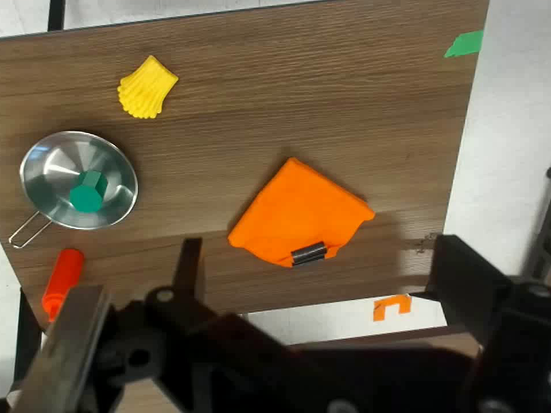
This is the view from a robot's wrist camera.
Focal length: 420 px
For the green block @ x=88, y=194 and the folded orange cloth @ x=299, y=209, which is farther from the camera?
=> folded orange cloth
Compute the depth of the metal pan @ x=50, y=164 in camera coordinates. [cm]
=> 50.1
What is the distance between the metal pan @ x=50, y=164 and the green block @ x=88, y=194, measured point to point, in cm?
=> 6.5
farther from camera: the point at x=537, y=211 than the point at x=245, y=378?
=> yes
